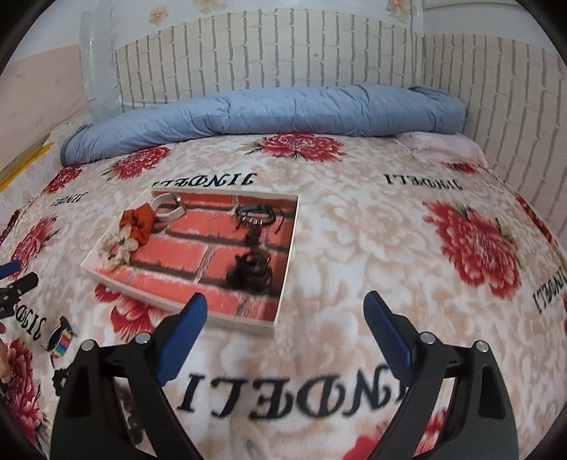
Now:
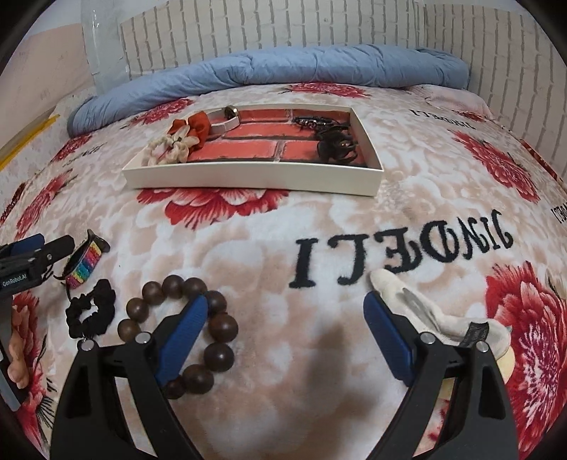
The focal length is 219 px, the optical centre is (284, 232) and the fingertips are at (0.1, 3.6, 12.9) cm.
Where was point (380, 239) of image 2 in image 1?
[257, 386]
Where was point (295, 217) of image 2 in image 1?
[193, 352]
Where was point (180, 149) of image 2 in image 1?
[122, 254]
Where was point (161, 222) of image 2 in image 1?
[108, 326]
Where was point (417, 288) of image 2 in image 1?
[272, 436]
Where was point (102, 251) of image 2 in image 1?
[72, 335]
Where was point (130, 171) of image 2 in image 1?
[86, 270]
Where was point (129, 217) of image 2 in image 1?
[88, 310]
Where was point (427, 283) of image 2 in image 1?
[285, 432]
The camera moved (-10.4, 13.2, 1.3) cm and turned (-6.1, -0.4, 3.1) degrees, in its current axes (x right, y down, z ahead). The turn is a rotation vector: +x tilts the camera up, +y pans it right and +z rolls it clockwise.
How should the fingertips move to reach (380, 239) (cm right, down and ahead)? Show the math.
In image 1: (257, 386)
Lens distortion: too large to triangulate
Depth ≈ 18.3 cm
Right of the camera ≈ 8.6 cm
Down from the camera ≈ 0.7 cm
Offset = (right, down, depth) − fingertips = (8.6, 0.7, 18.3) − (0.1, 3.6, 12.9) = (8.5, -2.9, 5.4) cm
Between the fingers? no
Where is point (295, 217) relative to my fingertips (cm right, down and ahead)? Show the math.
In image 1: (193, 352)
Lens distortion: too large to triangulate
Depth ≈ 20.7 cm
Right of the camera = (x − centre x) × depth ÷ focal length = (295 − 284) × 20.7 ÷ 219 = 1.0 cm
Down from the camera = (y − centre y) × depth ÷ focal length = (217 − 232) × 20.7 ÷ 219 = -1.4 cm
Offset = (right, down, depth) − fingertips = (1.0, -1.4, 20.7) − (0.1, 3.6, 12.9) = (0.9, -5.0, 7.8) cm
Between the fingers? no
